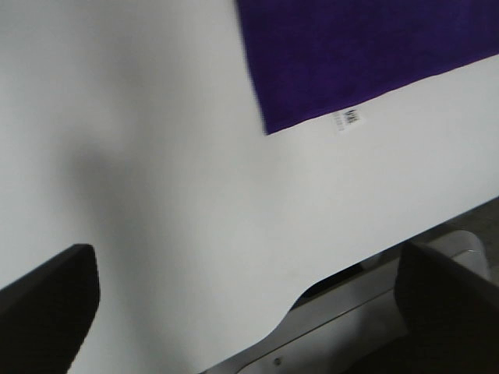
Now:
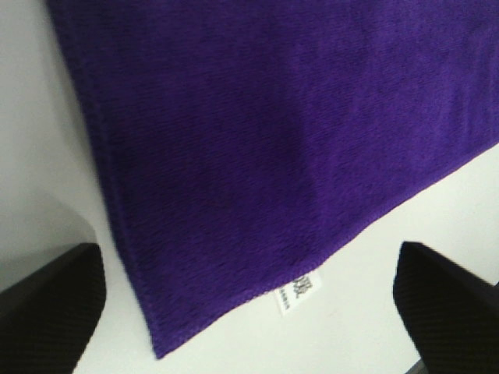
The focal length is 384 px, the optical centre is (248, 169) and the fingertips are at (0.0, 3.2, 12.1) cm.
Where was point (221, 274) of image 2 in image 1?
[301, 97]
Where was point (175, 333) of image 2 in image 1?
[275, 123]
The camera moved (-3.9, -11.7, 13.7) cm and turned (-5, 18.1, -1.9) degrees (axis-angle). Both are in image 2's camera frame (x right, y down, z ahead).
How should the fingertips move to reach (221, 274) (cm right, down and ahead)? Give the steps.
Match in image 1: (301, 97)
Lens distortion: small
With the camera's turn undone = (301, 97) rotated by (5, -18.1, 1.9) degrees = (181, 61)
Shift in y = 61 - 274 = -213 px
Pixels from centre = 61 - 169 = -108 px
Depth = (focal length * move down - pixels from centre * move ahead) / shift = (384 * (-11.7) - (-108) * 13.7) / (-213) = (-4492.8 - (-1479.6)) / (-213) = -3013.2 / (-213) = 14.1 cm
Right of the camera = (x - centre x) * depth / focal length = (221 - 248) * 14.1 / 384 = -1.0 cm
Down from the camera = (y - centre y) * depth / focal length = (274 - 169) * 14.1 / 384 = 3.9 cm
From the fingertips = (right, down, depth) - fingertips = (-1.0, 3.9, 14.1) - (0.0, 3.2, 12.1) = (-1.0, 0.7, 2.0) cm
Would closing now pinch that exact spot? no
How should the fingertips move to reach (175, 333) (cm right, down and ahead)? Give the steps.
Match in image 1: (275, 123)
Lens distortion: small
With the camera's turn undone = (275, 123) rotated by (5, -18.1, 1.9) degrees = (153, 85)
Shift in y = 85 - 333 = -248 px
Pixels from centre = 85 - 169 = -84 px
Depth = (focal length * move down - pixels from centre * move ahead) / shift = (384 * (-11.7) - (-84) * 13.7) / (-248) = (-4492.8 - (-1150.8)) / (-248) = -3342 / (-248) = 13.5 cm
Right of the camera = (x - centre x) * depth / focal length = (175 - 248) * 13.5 / 384 = -2.6 cm
Down from the camera = (y - centre y) * depth / focal length = (333 - 169) * 13.5 / 384 = 5.8 cm
From the fingertips = (right, down, depth) - fingertips = (-2.6, 5.8, 13.5) - (0.0, 3.2, 12.1) = (-2.6, 2.6, 1.4) cm
Would closing now pinch that exact spot? no
